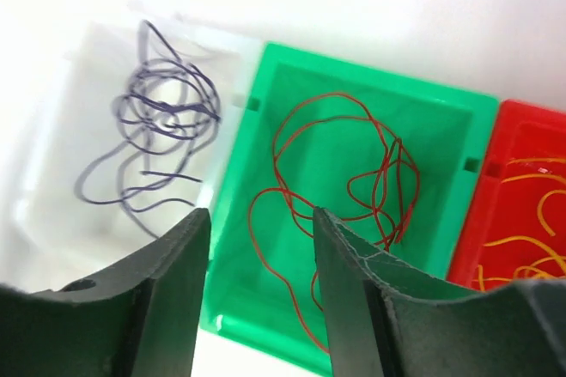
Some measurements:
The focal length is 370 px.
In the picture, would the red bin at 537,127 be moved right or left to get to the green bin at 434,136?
Left
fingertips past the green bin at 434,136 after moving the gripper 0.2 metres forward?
Yep
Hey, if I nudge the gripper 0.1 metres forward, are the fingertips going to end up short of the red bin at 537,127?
Nope
